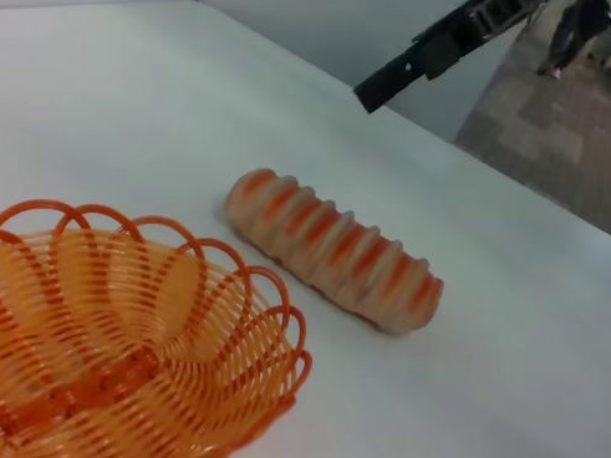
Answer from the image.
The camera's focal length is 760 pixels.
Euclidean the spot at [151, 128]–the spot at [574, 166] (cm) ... 305.3
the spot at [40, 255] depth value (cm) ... 30.9
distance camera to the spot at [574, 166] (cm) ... 330.1
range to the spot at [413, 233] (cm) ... 57.0
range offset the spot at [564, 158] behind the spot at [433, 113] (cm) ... 247.6
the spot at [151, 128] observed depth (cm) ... 52.5
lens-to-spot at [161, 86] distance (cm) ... 60.1
